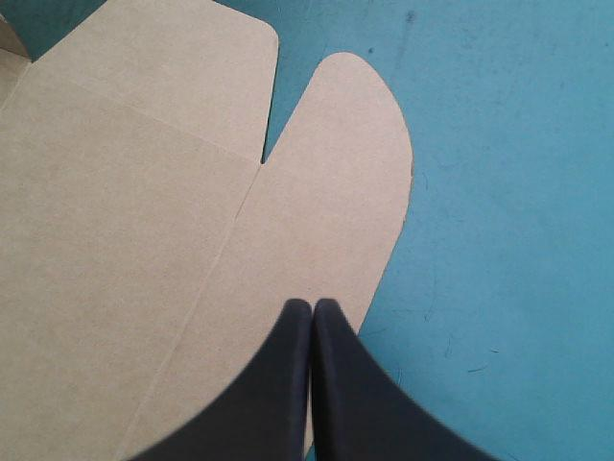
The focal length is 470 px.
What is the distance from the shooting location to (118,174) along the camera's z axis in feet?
1.03

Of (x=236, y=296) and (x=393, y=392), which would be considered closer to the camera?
(x=393, y=392)

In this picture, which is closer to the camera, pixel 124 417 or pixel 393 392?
pixel 393 392

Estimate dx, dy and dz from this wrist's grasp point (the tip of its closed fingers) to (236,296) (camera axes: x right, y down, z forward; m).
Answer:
(-0.044, 0.022, 0.169)

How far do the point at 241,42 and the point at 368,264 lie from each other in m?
0.18

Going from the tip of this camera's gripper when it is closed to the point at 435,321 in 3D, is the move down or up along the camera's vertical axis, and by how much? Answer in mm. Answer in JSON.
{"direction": "down", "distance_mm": 36}

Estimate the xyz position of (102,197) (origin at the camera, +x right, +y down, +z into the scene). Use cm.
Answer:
(-13.2, -0.7, 31.0)

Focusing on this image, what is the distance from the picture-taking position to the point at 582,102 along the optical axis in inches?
12.30

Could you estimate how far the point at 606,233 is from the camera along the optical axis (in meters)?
0.29

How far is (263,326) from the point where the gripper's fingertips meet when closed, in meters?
0.17

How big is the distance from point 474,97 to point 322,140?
0.10m

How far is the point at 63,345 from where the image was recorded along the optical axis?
0.29 m

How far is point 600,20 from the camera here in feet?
1.06

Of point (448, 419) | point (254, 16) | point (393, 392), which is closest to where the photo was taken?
point (393, 392)

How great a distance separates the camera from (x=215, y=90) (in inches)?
12.92

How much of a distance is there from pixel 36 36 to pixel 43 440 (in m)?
0.27

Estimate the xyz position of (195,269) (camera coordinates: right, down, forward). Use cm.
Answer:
(-6.9, 3.8, 29.5)

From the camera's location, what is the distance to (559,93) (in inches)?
12.40

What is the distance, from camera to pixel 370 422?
0.07 meters

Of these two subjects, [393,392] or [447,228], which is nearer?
[393,392]

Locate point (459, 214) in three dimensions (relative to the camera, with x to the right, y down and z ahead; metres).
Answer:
(0.097, 0.004, 0.301)

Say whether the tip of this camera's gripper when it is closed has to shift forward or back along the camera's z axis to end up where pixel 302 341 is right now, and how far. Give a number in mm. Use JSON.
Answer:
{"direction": "back", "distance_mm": 27}

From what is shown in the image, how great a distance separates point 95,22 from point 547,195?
330 millimetres

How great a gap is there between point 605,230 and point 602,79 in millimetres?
102

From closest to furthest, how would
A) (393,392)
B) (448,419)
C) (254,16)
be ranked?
(393,392)
(448,419)
(254,16)

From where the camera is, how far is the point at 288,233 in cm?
30.1

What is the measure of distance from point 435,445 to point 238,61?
309 millimetres
